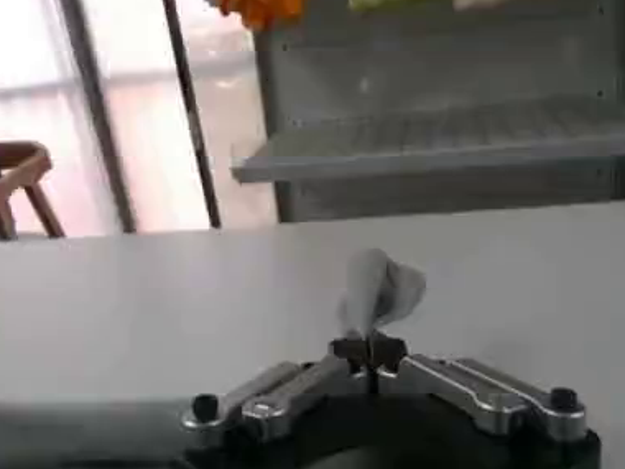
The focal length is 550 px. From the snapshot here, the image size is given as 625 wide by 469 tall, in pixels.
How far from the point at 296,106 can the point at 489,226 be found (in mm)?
1040

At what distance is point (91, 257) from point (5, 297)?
0.311ft

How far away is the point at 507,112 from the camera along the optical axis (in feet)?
4.160

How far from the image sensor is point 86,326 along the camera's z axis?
17.96 inches

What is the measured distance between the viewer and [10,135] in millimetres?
2067

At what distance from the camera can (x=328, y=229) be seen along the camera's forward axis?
0.584 m

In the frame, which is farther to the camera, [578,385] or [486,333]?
[486,333]

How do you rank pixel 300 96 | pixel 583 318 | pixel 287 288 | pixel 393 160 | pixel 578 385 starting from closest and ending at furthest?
1. pixel 578 385
2. pixel 583 318
3. pixel 287 288
4. pixel 393 160
5. pixel 300 96

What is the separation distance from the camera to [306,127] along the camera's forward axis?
4.752 ft

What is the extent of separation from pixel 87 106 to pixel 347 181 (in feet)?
3.251

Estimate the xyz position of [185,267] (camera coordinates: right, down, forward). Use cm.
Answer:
(-12.4, 3.2, 54.6)

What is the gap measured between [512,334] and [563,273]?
0.325ft

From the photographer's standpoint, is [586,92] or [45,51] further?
[45,51]

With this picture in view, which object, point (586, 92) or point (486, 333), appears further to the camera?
point (586, 92)

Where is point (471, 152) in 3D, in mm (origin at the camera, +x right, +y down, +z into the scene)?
(314, -162, 1052)

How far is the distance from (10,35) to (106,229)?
0.726 meters

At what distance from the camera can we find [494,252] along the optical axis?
46.9 centimetres

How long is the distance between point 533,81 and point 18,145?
5.352 ft

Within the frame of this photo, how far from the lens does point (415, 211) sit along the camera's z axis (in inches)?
58.19

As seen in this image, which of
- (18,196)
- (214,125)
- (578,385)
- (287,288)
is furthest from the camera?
(18,196)

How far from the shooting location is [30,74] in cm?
194.4

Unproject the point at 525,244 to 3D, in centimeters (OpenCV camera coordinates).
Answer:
(19.1, 0.9, 47.4)

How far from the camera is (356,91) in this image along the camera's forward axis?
143.4 centimetres
